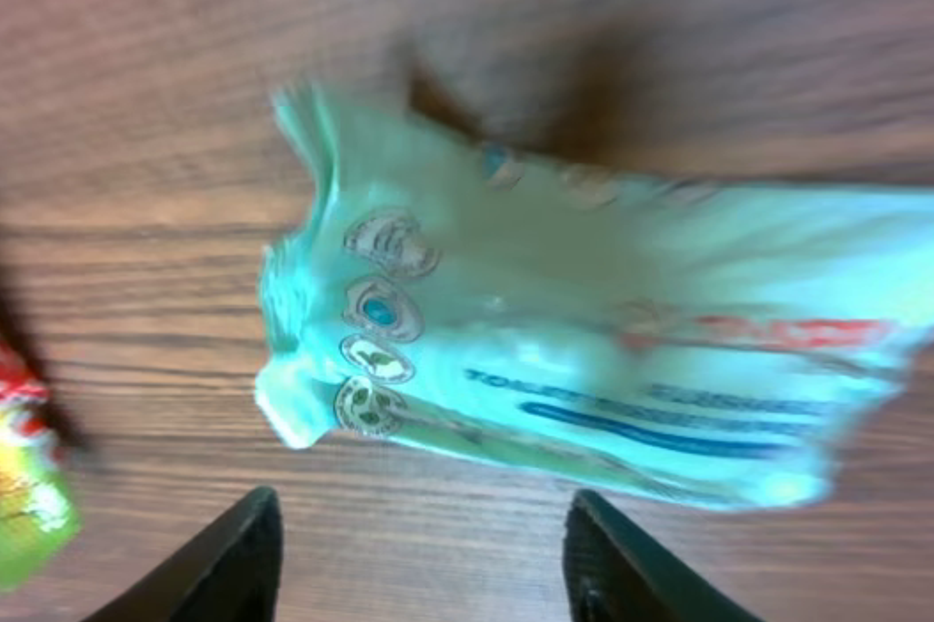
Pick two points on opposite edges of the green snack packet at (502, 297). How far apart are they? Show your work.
True size ≈ 14.4 cm
Endpoints: (265, 260), (908, 361)
Size in pixels = sqrt((908 - 265)^2 + (361 - 260)^2) = 651 px
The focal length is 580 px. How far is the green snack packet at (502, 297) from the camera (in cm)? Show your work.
Depth = focal length * true size / size in pixels = 580 * 14.4 / 651 = 12.8 cm
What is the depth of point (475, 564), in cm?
17.2
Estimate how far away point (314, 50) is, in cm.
11.7
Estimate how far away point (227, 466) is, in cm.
17.4
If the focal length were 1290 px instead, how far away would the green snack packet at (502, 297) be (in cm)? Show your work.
Depth = focal length * true size / size in pixels = 1290 * 14.4 / 651 = 28.5 cm
